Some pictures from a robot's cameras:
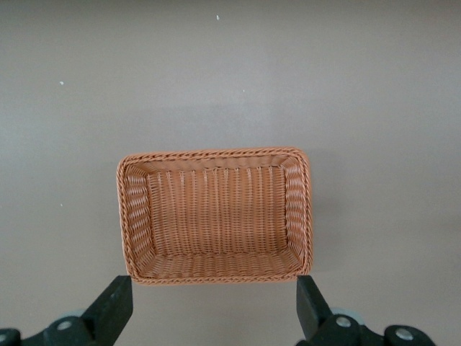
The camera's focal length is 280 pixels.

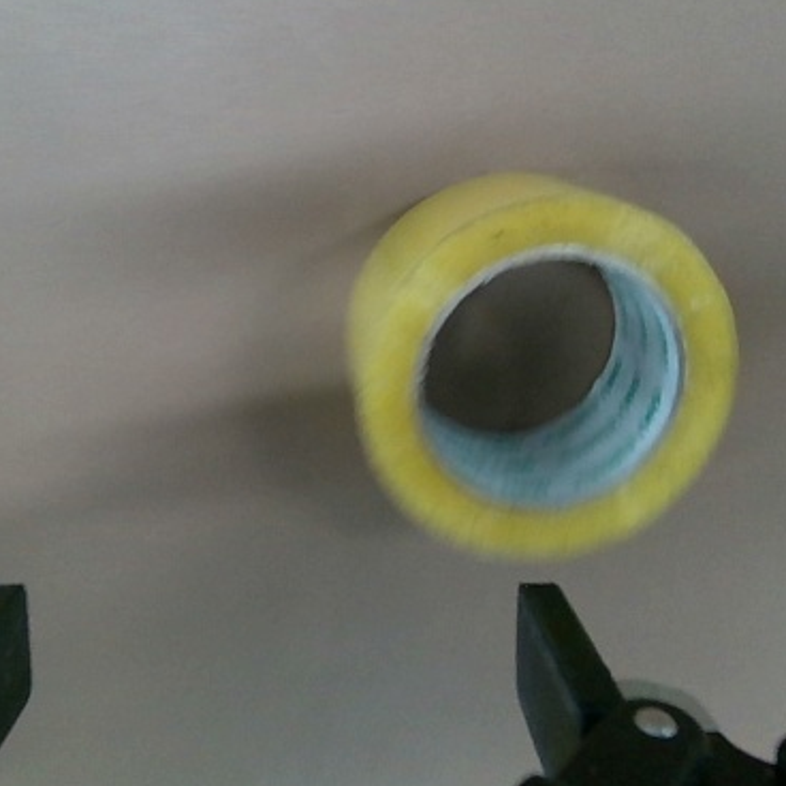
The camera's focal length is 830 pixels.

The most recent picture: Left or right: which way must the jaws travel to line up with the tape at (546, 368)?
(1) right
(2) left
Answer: 1
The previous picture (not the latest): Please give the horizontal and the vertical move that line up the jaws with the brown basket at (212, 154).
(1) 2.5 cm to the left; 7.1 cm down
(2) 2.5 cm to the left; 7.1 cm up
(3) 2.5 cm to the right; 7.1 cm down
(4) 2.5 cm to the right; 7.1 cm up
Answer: 2
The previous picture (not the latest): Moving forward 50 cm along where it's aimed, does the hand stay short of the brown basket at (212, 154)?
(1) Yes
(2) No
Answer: 2
